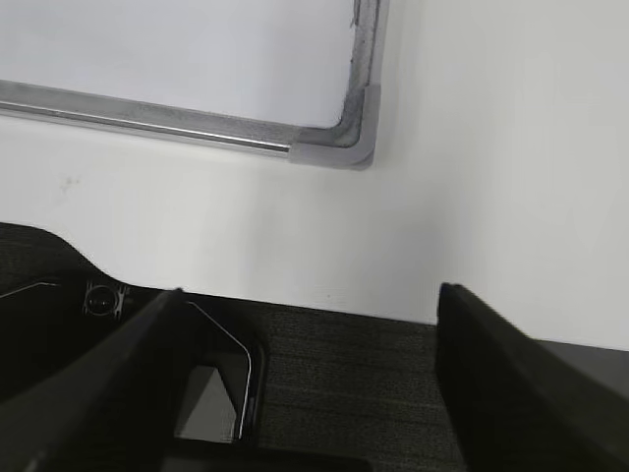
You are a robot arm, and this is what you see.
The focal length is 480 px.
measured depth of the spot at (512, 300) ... 0.270 metres.
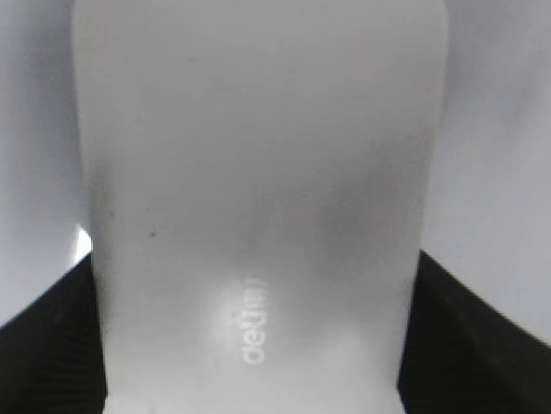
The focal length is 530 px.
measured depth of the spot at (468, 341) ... 0.083 metres.
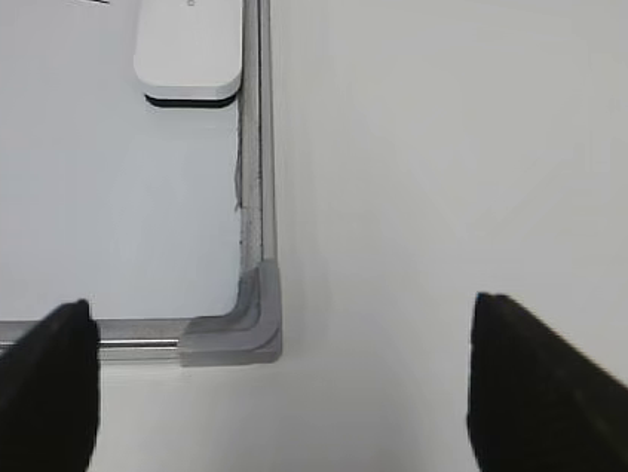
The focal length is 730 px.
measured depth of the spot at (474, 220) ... 0.385 metres.
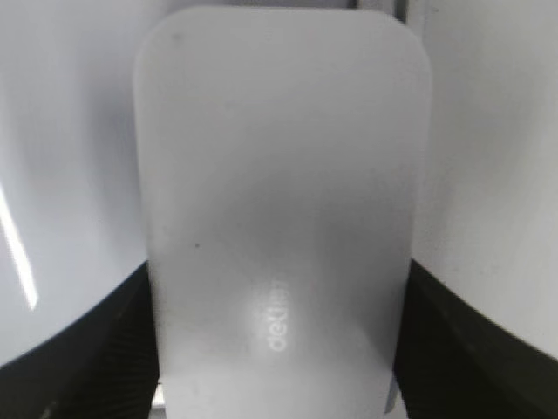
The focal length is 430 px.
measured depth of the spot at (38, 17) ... 0.114 metres.
